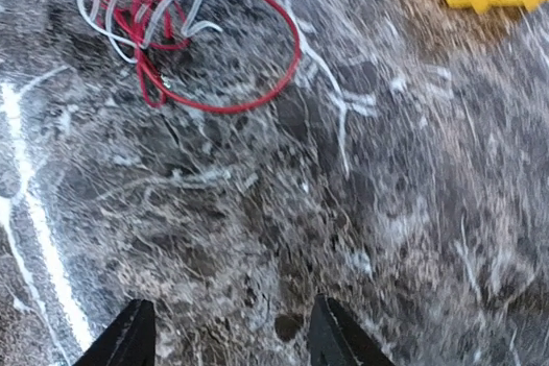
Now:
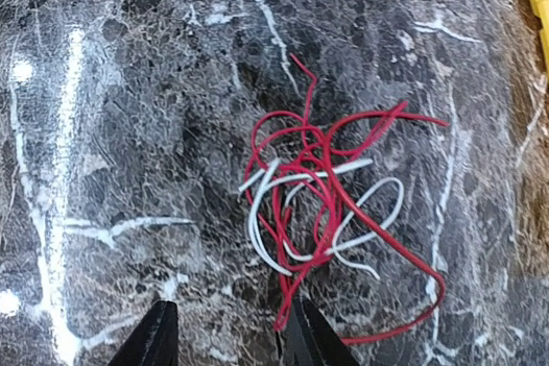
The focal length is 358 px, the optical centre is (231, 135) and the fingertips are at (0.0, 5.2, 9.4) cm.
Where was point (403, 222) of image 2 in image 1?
[248, 7]
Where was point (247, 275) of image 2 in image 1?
[123, 85]
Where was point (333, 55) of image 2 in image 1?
out of view
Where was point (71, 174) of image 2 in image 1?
out of view
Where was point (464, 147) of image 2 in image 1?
out of view
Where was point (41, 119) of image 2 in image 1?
out of view
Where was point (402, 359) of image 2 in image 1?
[311, 115]
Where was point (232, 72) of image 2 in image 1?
out of view
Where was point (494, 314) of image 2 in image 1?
[398, 59]
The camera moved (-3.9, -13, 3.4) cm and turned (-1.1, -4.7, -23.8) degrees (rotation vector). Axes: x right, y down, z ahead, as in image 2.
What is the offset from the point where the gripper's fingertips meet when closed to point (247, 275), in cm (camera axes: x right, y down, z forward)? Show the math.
Same point in image 1: (123, 85)
Lens distortion: small
With the camera's turn undone = (123, 85) rotated by (1.1, 4.7, 23.8) degrees = (183, 46)
Shift in y = 46 − 275 = -229 px
Pixels from centre = 46 − 135 = -89 px
Depth = (focal length × move down − pixels from centre × move ahead) / shift = (358 × (-13) − (-89) × 3.4) / (-229) = (-4654 − (-302.6)) / (-229) = -4351.4 / (-229) = 19.0 cm
Right of the camera ≈ 0.9 cm
Down from the camera ≈ 7.9 cm
Offset = (right, down, depth) − fingertips = (0.9, 7.9, 19.0) − (0.0, 5.2, 9.4) = (0.9, 2.7, 9.6) cm
Would closing now pinch that exact spot? no
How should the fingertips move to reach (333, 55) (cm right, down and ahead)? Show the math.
Same point in image 1: out of view, so can't triangulate
Depth ≈ 22.0 cm
Right of the camera ≈ 6.6 cm
Down from the camera ≈ -5.1 cm
Offset = (right, down, depth) − fingertips = (6.6, -5.1, 22.0) − (0.0, 5.2, 9.4) = (6.6, -10.3, 12.6) cm
Would closing now pinch that exact spot? no
